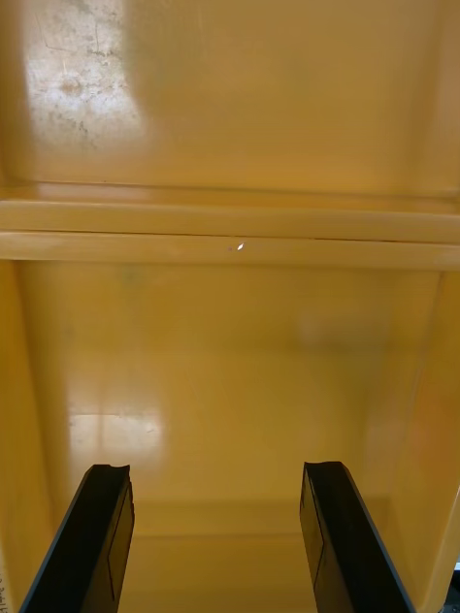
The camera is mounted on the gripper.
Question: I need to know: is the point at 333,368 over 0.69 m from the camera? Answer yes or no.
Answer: No.

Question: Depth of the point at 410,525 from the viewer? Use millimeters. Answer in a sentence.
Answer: The depth of the point at 410,525 is 325 mm.

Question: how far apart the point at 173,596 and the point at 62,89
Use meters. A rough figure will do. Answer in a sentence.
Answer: A straight line from the point at 173,596 to the point at 62,89 would be 0.39 m long.

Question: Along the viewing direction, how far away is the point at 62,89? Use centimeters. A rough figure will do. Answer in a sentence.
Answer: From where the picture was taken, the point at 62,89 is about 22 cm away.

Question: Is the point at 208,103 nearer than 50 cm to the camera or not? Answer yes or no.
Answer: Yes.

